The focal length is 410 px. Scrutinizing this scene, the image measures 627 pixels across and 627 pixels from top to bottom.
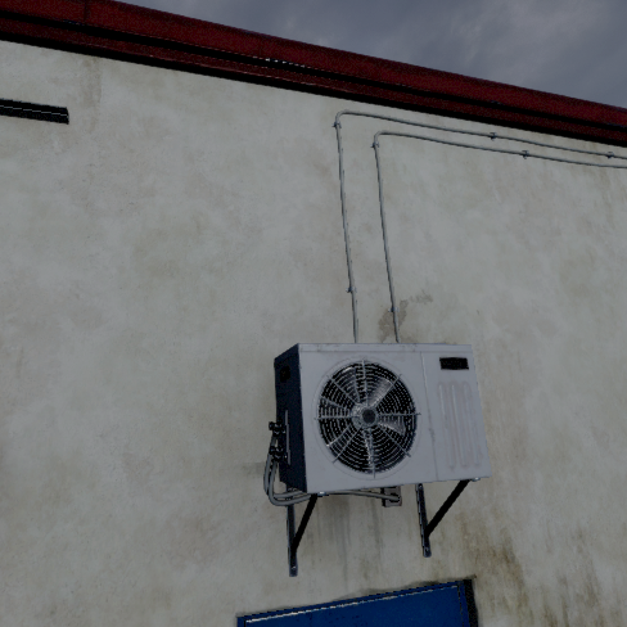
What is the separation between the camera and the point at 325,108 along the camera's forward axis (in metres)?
2.45

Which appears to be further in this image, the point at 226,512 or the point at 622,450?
the point at 622,450

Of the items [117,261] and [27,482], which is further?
[117,261]

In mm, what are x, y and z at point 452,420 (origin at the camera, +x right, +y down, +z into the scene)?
(547, 431, 1692)

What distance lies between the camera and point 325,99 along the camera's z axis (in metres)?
2.47

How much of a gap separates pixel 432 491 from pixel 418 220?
57.6 inches

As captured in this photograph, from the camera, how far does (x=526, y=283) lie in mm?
2608

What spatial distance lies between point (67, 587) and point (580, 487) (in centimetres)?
252

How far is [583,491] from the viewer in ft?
7.69

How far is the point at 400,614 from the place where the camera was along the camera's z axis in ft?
6.22

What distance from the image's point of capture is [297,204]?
2.21m

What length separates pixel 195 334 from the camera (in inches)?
72.5

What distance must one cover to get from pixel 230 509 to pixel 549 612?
1.67 meters

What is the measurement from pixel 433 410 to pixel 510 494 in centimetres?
91

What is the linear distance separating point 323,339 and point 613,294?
6.65ft

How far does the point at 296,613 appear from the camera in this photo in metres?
1.74

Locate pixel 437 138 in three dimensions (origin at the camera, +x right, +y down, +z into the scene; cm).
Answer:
(75, -109, 268)

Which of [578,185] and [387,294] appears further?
[578,185]

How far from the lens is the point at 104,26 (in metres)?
2.00

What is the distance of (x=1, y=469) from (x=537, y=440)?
2.55m

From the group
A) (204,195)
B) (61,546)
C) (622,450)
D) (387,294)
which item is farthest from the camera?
(622,450)

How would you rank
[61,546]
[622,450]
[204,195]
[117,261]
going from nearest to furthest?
[61,546] → [117,261] → [204,195] → [622,450]

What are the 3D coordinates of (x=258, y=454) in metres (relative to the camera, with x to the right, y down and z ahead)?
(-0.25, 0.63, 1.80)
